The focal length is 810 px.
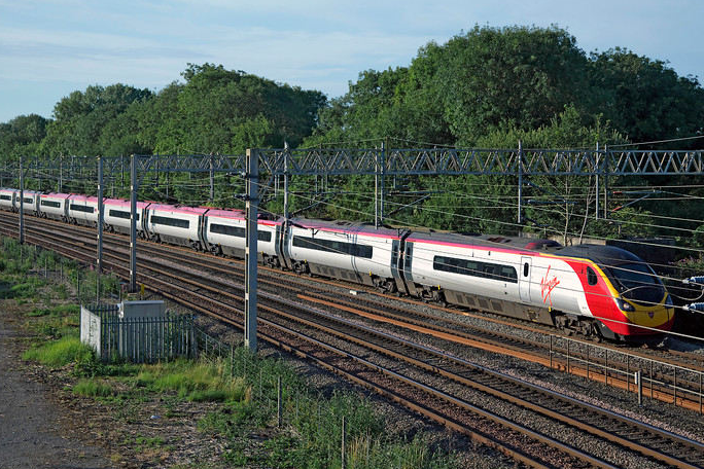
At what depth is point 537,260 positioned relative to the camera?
1015 inches

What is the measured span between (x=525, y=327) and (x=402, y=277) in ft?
24.1

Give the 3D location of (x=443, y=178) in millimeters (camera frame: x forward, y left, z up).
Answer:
(44552, -5014, 3087)

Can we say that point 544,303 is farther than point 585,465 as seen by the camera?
Yes

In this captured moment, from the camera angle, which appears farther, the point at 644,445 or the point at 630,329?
the point at 630,329

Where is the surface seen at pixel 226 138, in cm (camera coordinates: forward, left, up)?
(7800, 1204, 926)

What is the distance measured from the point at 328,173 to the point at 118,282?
1357 cm

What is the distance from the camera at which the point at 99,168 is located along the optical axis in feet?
119

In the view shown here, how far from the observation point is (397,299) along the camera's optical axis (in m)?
34.1

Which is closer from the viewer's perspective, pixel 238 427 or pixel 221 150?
pixel 238 427

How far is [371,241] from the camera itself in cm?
3493

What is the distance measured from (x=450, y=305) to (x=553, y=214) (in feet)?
43.7

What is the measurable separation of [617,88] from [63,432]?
194ft

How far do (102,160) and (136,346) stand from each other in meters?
15.8

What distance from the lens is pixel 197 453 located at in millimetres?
15279

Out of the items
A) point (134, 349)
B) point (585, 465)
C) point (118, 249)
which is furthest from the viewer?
point (118, 249)

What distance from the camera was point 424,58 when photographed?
74465 mm

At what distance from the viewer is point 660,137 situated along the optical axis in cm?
6702

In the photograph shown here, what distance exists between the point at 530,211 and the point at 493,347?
2078cm

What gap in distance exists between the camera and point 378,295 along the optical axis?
35.3 m

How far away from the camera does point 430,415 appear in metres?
17.3

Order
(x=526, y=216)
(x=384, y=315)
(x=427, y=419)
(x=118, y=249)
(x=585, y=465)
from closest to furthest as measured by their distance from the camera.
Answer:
(x=585, y=465) < (x=427, y=419) < (x=384, y=315) < (x=526, y=216) < (x=118, y=249)

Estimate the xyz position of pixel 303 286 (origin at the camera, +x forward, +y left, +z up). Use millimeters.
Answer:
(37921, 2292, -2438)
